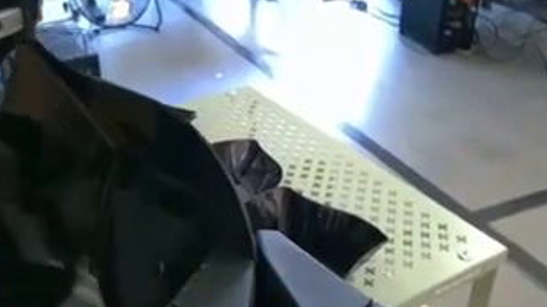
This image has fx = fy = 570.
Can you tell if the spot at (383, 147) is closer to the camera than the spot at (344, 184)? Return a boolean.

false

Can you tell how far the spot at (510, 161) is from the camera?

2.51 m

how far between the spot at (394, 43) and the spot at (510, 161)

1.51 m

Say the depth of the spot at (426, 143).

2.64 m

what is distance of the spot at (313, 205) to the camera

0.37 m

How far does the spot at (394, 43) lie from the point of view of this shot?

3.81 m

